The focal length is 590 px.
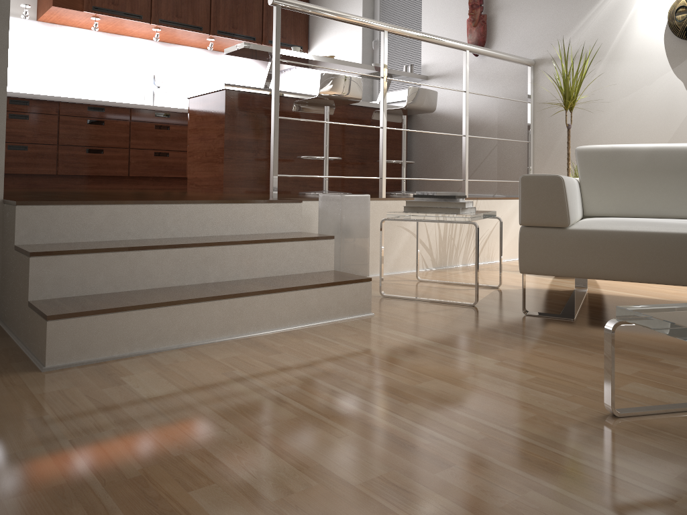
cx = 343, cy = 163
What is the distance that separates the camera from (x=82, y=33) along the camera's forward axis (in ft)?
19.1

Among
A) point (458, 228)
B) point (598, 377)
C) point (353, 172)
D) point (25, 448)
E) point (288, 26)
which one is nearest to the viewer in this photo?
point (25, 448)

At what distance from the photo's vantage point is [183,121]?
5809 millimetres

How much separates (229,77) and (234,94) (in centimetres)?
266

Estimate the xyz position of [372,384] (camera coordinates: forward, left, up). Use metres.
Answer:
(1.55, -0.08, -0.58)

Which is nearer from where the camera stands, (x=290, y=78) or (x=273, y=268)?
(x=273, y=268)

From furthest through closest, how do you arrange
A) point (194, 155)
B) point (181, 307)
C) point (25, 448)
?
point (194, 155), point (181, 307), point (25, 448)

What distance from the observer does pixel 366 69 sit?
4856 millimetres

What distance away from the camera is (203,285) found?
2149mm

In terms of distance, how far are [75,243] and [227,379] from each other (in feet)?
2.90

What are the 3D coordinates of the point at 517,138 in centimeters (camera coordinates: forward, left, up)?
(455, -135, 19)

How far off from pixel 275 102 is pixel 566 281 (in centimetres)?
190

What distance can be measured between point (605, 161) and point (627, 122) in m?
1.32

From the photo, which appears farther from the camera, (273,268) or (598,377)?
(273,268)

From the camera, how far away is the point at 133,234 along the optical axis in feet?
7.49

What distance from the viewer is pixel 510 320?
91.5 inches

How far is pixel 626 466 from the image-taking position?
1.11m

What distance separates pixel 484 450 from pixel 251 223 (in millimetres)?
1621

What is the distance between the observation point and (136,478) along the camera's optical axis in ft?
3.42

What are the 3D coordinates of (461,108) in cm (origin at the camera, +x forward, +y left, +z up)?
(500, -100, 46)

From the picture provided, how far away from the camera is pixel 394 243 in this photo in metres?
3.50

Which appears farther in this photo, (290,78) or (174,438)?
(290,78)

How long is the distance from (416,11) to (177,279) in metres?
4.20
